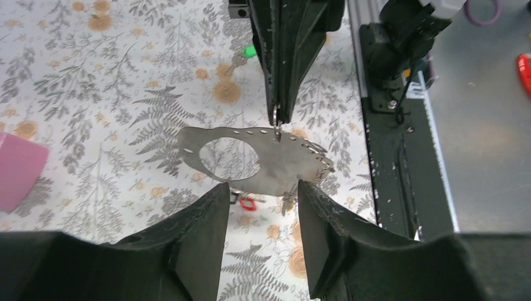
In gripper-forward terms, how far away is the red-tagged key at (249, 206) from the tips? ~10.9 centimetres
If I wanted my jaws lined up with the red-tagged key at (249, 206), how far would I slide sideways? 2.3 centimetres to the left
